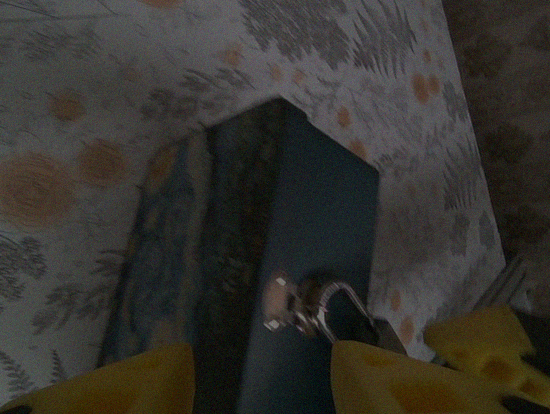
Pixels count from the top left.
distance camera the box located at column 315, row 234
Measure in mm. 168 mm.
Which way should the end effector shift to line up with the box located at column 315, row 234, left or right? Right.
